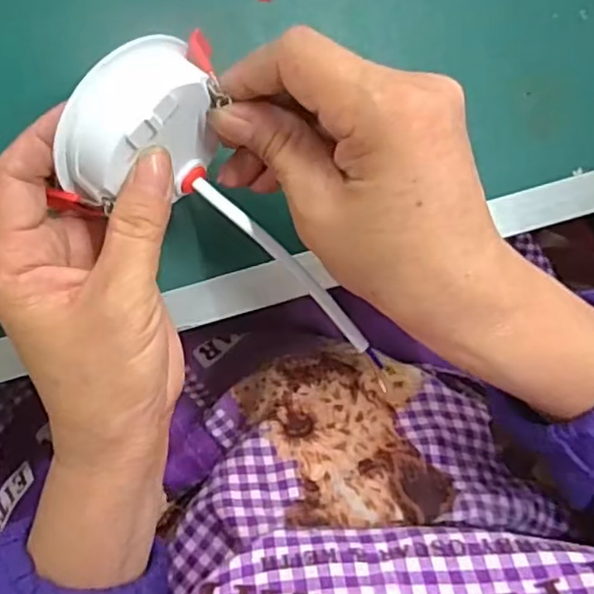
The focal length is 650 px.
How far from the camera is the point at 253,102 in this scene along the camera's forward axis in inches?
9.04

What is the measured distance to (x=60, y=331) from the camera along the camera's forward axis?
8.62 inches

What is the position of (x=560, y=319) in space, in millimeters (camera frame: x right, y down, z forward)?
(90, 6, 247)

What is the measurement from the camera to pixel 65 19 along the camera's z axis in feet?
0.959

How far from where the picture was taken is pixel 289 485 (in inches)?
12.51

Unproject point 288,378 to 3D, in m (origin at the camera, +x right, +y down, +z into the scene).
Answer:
(-0.008, 0.040, 0.353)

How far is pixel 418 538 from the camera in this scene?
25.6 centimetres

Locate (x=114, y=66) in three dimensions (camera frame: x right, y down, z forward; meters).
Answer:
(-0.064, -0.080, 0.211)

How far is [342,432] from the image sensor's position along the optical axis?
33.9 cm

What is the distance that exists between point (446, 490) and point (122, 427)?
0.165 meters

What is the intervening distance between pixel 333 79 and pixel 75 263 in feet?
0.400

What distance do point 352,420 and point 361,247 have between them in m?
0.148

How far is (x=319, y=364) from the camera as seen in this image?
1.185 ft

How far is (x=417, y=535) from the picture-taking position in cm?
25.7

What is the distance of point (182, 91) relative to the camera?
0.726 ft
